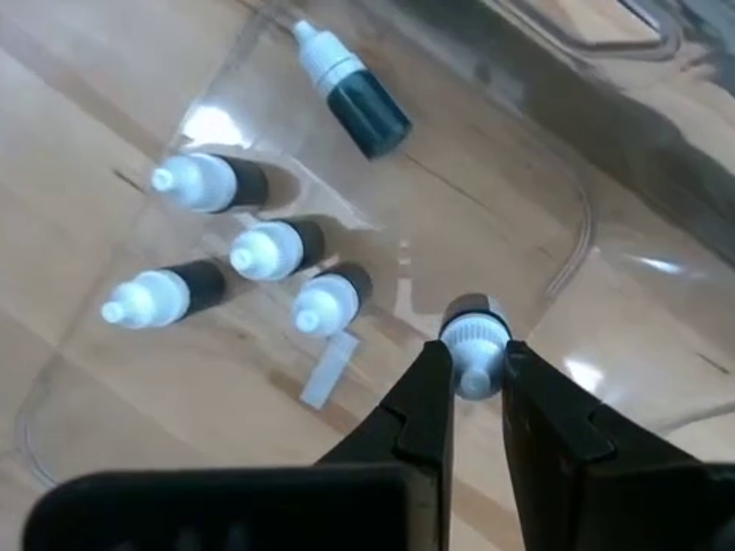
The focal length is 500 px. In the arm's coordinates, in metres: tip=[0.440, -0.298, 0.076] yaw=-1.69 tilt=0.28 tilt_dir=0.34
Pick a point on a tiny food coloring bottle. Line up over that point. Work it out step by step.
Tiny food coloring bottle: at (473, 340)
Spot straight below the gripper: (482, 305)
Offset right in the picture ≈ 0.000 m
Offset up in the picture ≈ 0.005 m, ignoring height (the point only appears below the landing spot because of the viewpoint)
Picture right, in the arm's axes = (cos(yaw), sin(yaw)) = (cos(-1.69), sin(-1.69)) = (-0.119, -0.993)
Picture up, in the arm's axes = (-sin(yaw), cos(yaw)) = (0.993, -0.119)
Move = offset right × picture right + offset up × picture up = 0.000 × (-0.119, -0.993) + 0.005 × (0.993, -0.119) = (0.005, -0.001) m
Target = tip + move = (0.440, -0.298) + (0.005, -0.001) = (0.445, -0.299) m
Length of the move = √(0.005² + (-0.001)²) = 0.005 m
Lined up before the move (within 0.02 m)? 0.005 < 0.02, so yes
